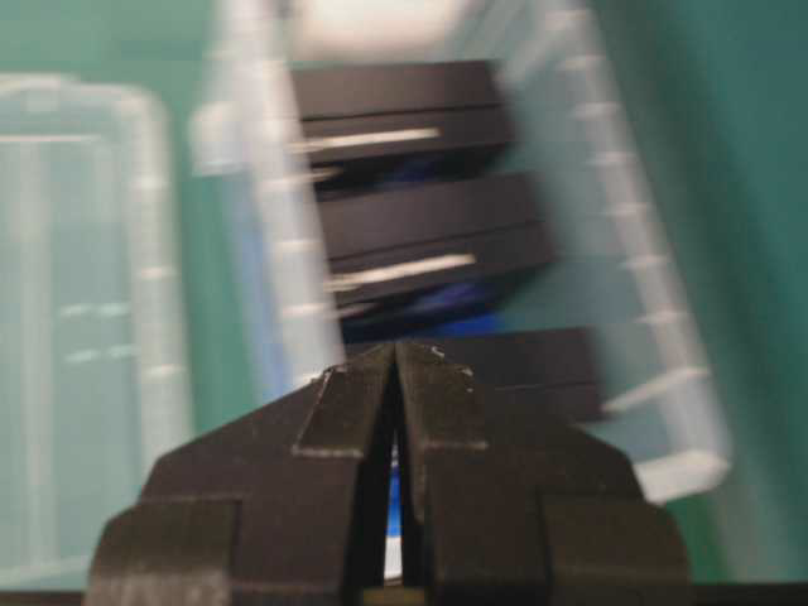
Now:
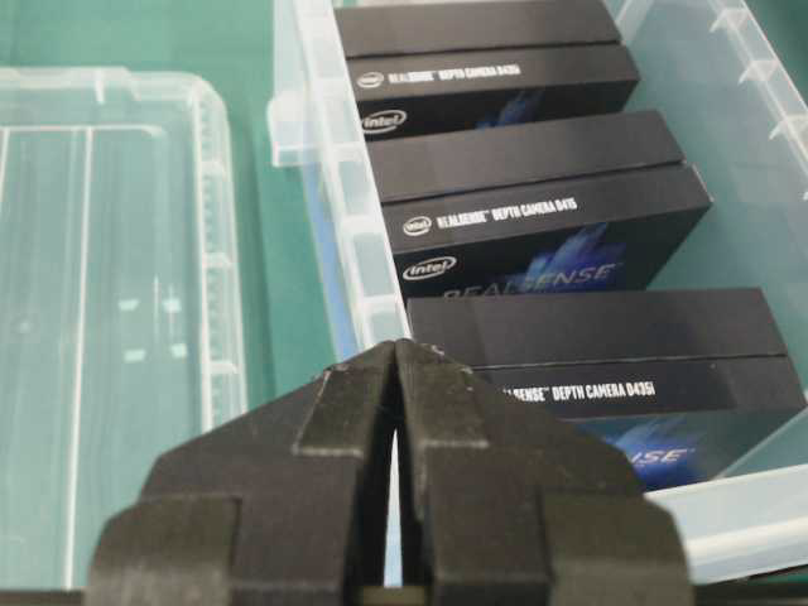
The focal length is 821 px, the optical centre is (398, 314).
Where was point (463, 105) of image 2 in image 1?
[376, 164]
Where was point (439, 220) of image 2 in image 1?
[360, 276]
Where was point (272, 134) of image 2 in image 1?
[198, 145]
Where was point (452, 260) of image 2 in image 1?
[369, 305]
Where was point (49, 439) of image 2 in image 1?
[20, 436]
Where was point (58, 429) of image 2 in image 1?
[27, 427]
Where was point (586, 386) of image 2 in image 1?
hidden
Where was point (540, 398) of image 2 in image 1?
hidden
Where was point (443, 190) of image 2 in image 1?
[363, 249]
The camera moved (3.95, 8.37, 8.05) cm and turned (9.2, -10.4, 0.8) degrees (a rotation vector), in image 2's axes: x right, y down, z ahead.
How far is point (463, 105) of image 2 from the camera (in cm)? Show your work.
Same point in image 1: (376, 164)
Lens distortion: small
With the camera's turn undone = (376, 164) rotated by (-9.2, 10.4, -0.8) degrees = (524, 296)
Parallax in y = 296 - 105 = 191 px
Pixels from centre = 296 - 314 = -18 px
Depth = (focal length · move down - pixels from centre · move ahead) / parallax = (821 · 8.37 - (-18) · 8.05) / 191 = (6871.77 - (-144.9)) / 191 = 7016.67 / 191 = 36.7 cm
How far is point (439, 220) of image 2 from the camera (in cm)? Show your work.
Same point in image 1: (360, 276)
Lens distortion: small
With the camera's turn undone = (360, 276) rotated by (-9.2, 10.4, -0.8) degrees = (511, 408)
Parallax in y = 408 - 220 = 188 px
Pixels from centre = 408 - 314 = 94 px
Depth = (focal length · move down - pixels from centre · move ahead) / parallax = (821 · 8.37 - 94 · 8.05) / 188 = (6871.77 - 756.7) / 188 = 6115.07 / 188 = 32.5 cm
